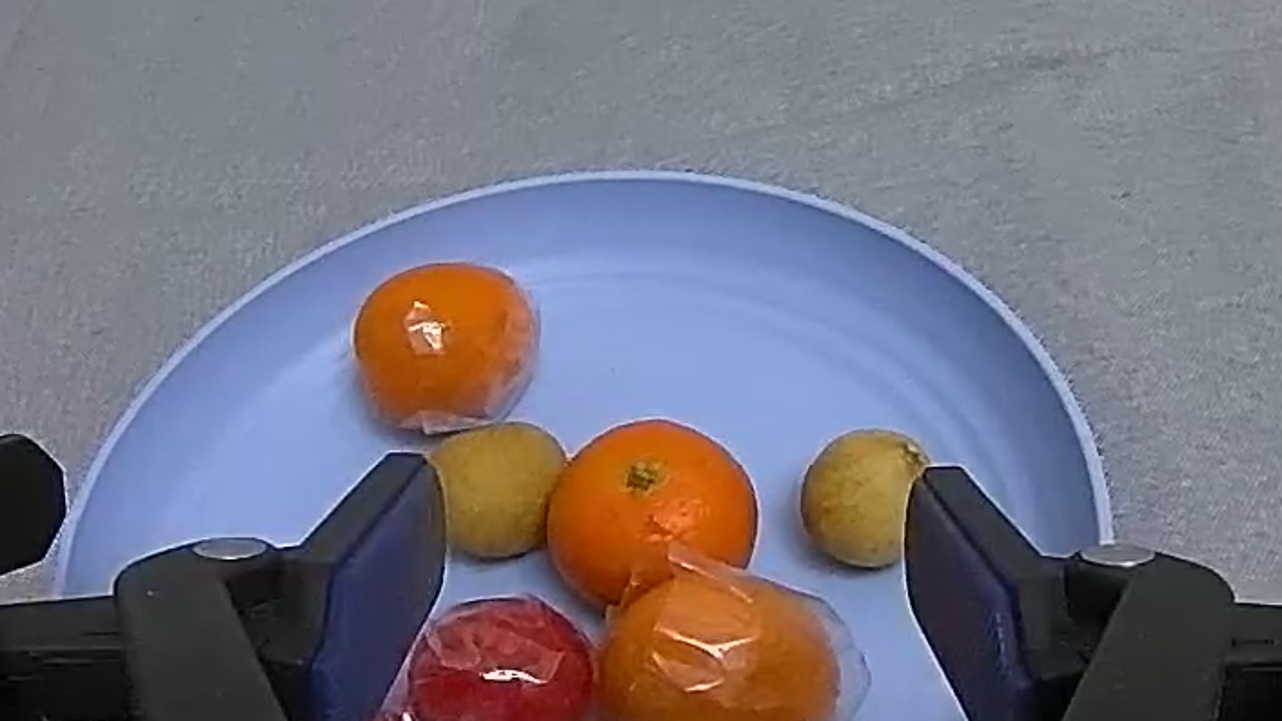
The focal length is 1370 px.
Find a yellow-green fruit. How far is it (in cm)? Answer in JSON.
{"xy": [856, 491], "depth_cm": 24.4}
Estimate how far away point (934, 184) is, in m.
0.344
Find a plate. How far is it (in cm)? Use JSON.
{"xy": [765, 318], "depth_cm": 30.2}
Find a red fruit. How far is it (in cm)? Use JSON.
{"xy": [503, 680], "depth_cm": 21.4}
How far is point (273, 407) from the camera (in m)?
0.292
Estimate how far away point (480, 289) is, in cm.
28.5
